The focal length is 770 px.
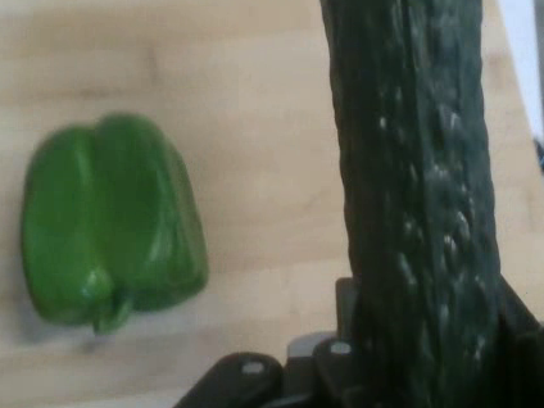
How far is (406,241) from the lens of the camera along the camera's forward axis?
0.141 metres

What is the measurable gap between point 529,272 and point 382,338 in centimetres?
23.6

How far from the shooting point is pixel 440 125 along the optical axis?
0.454ft

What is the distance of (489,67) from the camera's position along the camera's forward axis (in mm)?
386

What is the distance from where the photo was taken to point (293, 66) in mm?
385

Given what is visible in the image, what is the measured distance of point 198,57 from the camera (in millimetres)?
383

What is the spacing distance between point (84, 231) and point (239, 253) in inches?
3.30

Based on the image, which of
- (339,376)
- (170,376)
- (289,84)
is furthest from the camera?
(289,84)

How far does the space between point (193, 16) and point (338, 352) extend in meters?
0.283

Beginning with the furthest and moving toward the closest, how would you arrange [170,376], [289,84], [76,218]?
[289,84]
[170,376]
[76,218]

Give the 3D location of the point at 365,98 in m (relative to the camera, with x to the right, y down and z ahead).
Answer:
(0.017, -0.019, 0.141)

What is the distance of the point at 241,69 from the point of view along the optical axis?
0.383 metres

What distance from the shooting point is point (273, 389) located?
5.21 inches

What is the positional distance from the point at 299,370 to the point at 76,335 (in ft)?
0.728

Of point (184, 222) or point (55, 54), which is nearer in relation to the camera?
point (184, 222)

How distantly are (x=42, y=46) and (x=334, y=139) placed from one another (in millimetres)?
149

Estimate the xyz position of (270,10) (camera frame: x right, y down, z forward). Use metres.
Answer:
(-0.001, -0.098, 0.392)

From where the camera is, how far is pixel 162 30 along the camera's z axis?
15.21 inches

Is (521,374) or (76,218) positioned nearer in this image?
(521,374)

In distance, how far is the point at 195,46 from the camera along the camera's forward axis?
1.262 feet

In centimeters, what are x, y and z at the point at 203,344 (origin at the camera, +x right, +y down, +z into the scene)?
(-3.0, 6.2, 34.4)

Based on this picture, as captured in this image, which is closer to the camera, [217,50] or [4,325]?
[4,325]
